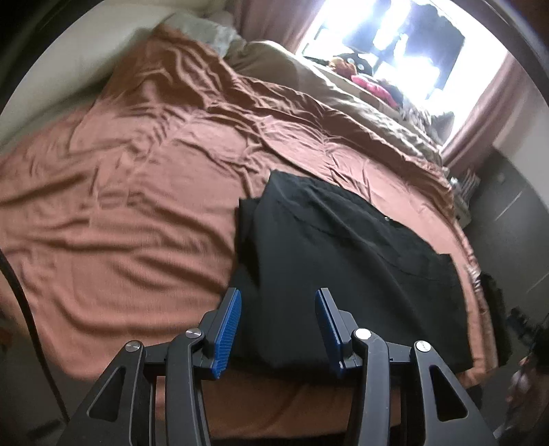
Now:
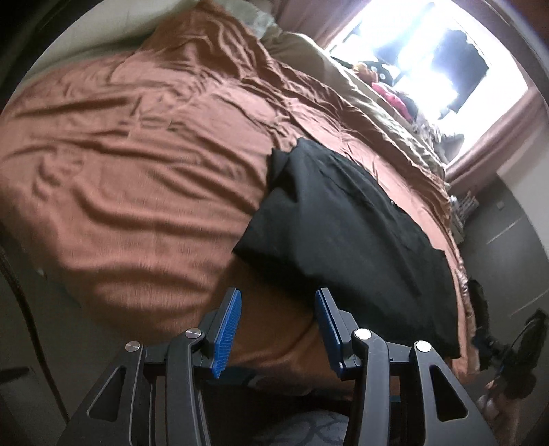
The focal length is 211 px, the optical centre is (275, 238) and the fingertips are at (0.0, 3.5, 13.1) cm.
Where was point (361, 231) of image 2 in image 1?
[349, 281]
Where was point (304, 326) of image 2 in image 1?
[288, 395]
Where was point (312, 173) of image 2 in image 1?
[283, 225]
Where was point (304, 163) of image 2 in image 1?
[273, 216]
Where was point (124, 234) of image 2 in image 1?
[105, 341]
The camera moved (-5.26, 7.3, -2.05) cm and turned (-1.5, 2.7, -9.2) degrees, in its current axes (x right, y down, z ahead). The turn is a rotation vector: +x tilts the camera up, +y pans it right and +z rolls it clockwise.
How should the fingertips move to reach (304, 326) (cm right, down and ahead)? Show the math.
In image 1: (288, 395)
Lens distortion: too large to triangulate
Depth ≈ 19.5 cm
Right of the camera ≈ 2.9 cm
Down from the camera ≈ 8.7 cm
From the fingertips = (right, down, depth) − fingertips = (2.9, 8.7, 19.5) − (0.0, 3.5, 13.1) = (2.9, 5.2, 6.4) cm
Between the fingers? no
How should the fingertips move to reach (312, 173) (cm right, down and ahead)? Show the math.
In image 1: (283, 225)
Lens distortion: too large to triangulate
Depth ≈ 29.0 cm
Right of the camera ≈ 5.3 cm
Down from the camera ≈ -9.4 cm
From the fingertips = (right, down, depth) − fingertips = (5.3, -9.4, 29.0) − (0.0, 3.5, 13.1) = (5.3, -12.9, 15.9) cm
Between the fingers? no
